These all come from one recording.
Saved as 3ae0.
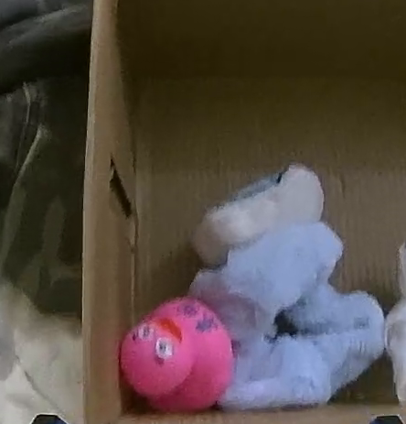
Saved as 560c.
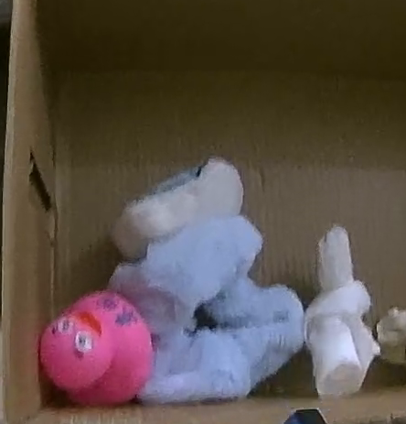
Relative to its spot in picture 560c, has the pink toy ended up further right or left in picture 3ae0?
right

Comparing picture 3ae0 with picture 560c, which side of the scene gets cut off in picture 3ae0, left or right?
right

